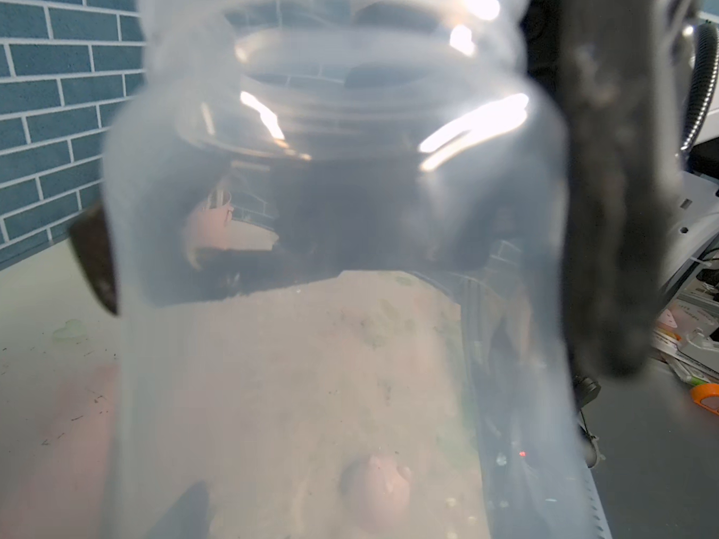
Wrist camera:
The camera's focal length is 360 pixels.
The point at <78, 106> lies at roughly 54.8 centimetres from the camera.
The distance from the camera to the point at <96, 390> is 38.0 centimetres.
Of the two, the point at <7, 182> and the point at <704, 378>, the farther is the point at <704, 378>.
From the lens, the point at <21, 443> is about 32.3 centimetres away.
The actual distance between the point at <21, 443> and the point at <96, 390> is close to 7.1 centimetres.
Looking at the point at <672, 492> and the point at <82, 355>, the one further back is the point at <672, 492>.
